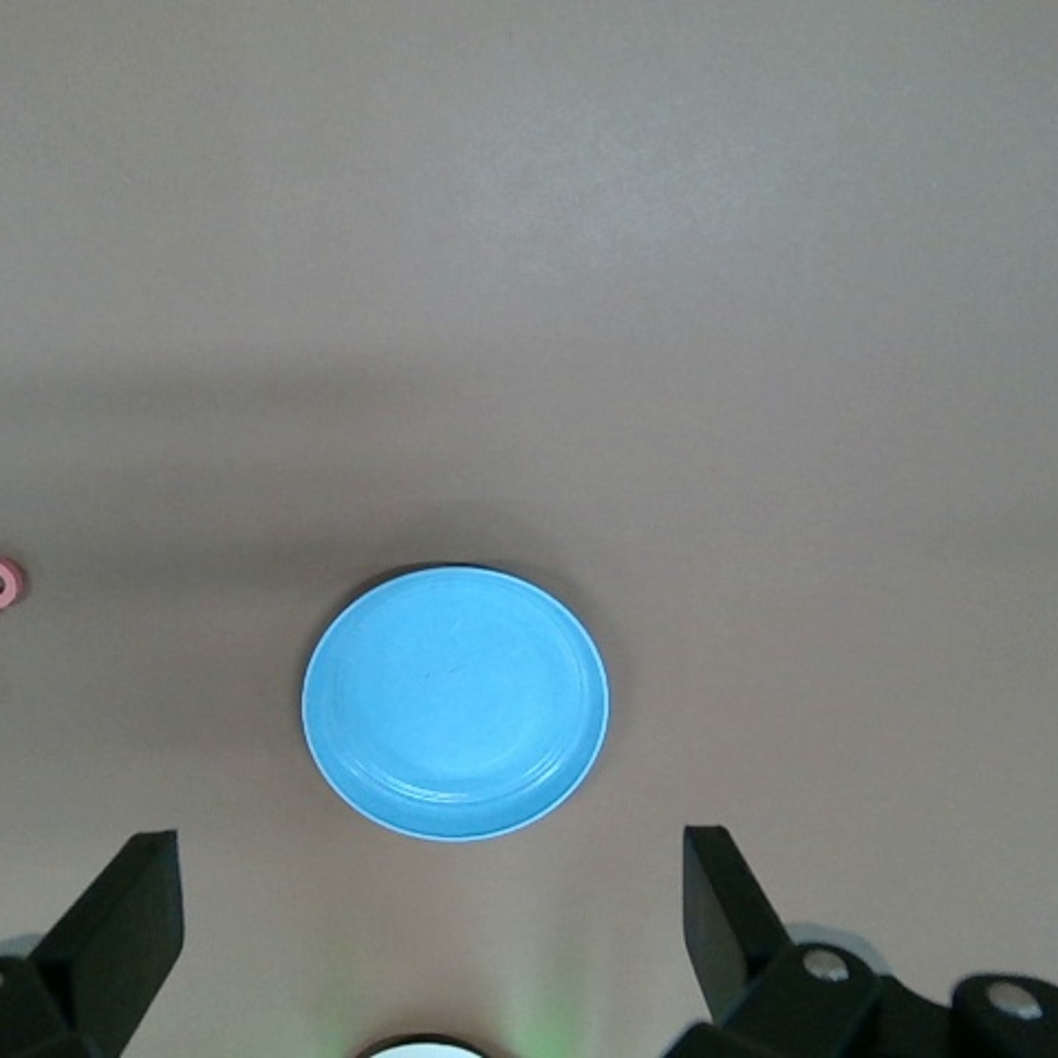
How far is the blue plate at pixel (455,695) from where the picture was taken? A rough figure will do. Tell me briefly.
Looking through the camera, the blue plate at pixel (455,695) is about 57 centimetres away.
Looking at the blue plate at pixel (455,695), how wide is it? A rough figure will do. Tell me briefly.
The real width of the blue plate at pixel (455,695) is roughly 19 centimetres.
